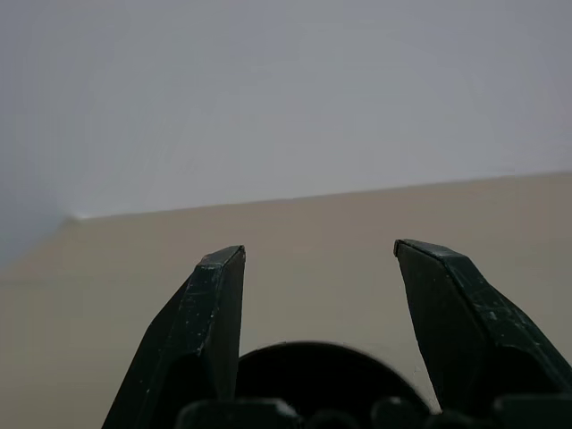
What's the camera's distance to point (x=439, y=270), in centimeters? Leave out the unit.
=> 7.6
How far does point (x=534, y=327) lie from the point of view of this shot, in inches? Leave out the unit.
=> 2.5
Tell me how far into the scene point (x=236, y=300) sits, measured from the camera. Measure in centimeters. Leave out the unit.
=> 8.5
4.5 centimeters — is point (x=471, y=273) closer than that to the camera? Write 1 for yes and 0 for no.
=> 0
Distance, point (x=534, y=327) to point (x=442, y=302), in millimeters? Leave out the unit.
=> 17
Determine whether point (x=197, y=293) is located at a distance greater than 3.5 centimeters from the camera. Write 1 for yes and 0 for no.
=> 1
